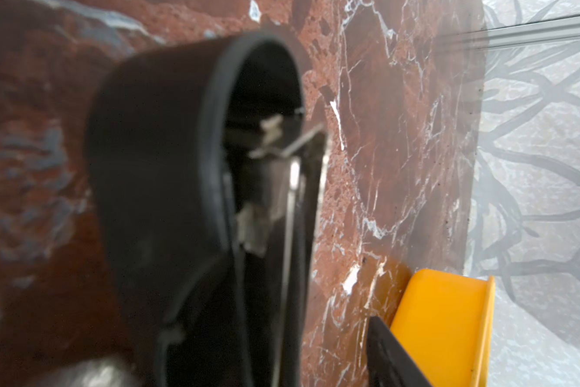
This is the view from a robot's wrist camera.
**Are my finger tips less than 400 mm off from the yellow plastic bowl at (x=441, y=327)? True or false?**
true

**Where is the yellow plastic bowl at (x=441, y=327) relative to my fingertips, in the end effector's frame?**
right: 116 mm, then down: 114 mm, then forward: 85 mm

